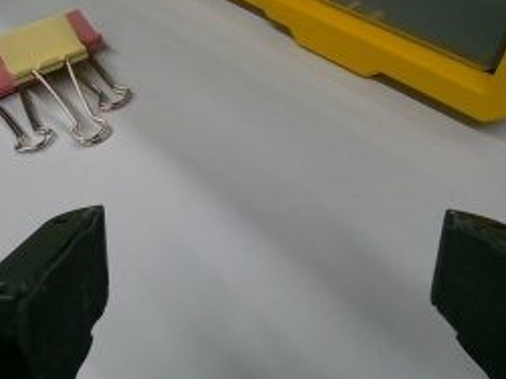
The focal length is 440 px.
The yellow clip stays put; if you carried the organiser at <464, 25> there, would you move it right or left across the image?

Left.

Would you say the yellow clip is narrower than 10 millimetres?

No.

